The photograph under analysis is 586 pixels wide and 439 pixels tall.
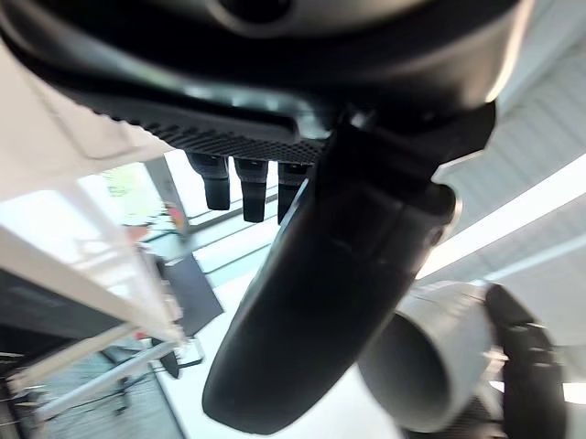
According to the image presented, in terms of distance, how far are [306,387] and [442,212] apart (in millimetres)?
54

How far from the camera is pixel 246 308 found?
0.066m

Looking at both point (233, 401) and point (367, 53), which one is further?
point (233, 401)

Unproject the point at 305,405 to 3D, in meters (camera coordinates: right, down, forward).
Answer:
(0.000, 0.047, 0.075)

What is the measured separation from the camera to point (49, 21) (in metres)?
0.041

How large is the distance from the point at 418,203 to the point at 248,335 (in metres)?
0.049

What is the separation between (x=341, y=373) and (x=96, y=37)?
3.23 inches

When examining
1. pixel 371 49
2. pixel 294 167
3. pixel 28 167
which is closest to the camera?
pixel 371 49

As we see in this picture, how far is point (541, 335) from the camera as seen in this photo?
0.594 ft

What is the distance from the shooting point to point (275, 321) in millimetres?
64

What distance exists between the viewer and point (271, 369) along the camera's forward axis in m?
0.070

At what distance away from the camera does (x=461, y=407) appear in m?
0.166

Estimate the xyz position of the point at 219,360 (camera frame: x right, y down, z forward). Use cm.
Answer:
(-2.3, 3.5, 7.4)

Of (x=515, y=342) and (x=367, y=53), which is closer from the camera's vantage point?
(x=367, y=53)

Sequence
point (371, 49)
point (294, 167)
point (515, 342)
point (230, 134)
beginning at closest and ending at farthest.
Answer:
point (371, 49) < point (230, 134) < point (294, 167) < point (515, 342)

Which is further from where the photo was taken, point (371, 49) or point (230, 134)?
point (230, 134)

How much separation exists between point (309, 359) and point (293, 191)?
2.84 inches

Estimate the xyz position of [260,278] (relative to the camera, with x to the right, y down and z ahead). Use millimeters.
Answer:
(-11, 11, 65)

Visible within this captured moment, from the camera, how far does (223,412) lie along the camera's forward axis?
7.6 cm

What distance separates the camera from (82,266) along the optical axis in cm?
29.6

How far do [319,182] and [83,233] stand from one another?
16.33 inches

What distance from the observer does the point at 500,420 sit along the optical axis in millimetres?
173

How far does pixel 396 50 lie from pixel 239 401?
0.086 meters
